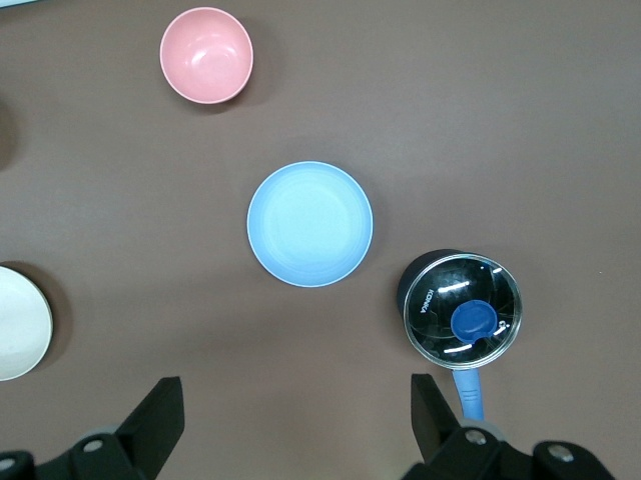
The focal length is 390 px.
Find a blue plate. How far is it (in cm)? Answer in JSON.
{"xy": [310, 222], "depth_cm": 63.5}
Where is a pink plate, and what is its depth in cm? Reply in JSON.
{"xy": [205, 45], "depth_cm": 59.6}
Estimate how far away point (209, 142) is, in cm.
62.7
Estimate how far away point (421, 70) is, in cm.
60.6
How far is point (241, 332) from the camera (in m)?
0.658
